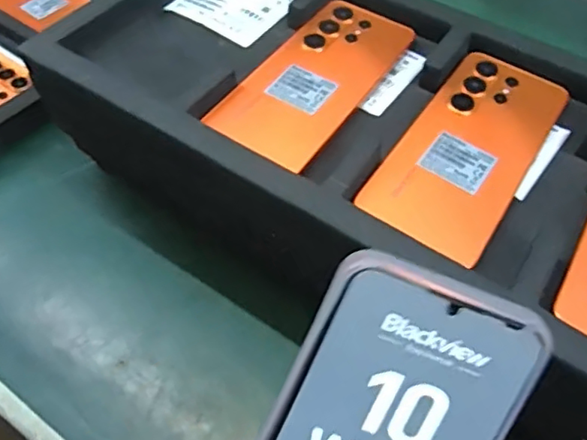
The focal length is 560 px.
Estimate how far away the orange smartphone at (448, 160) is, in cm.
35.9
